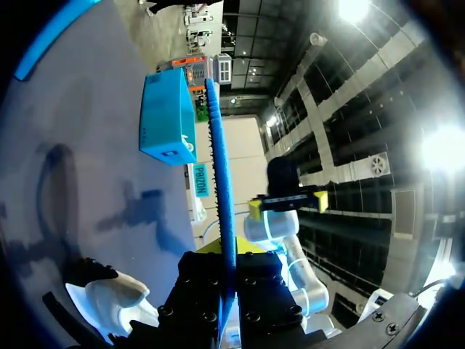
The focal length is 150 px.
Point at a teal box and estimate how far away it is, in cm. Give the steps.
Pixel: (200, 174)
Edge pixels: (199, 164), (203, 197)
Size in pixels = √((203 − 199)² + (197 − 164)²) = 33 px
Physical size ≈ 40.9 cm
Distance = focal length × physical size / size in pixels = 150 × 40.9 / 33 = 185.9 cm
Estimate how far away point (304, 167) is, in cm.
586.9
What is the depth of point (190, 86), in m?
2.71
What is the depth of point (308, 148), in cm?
558.8
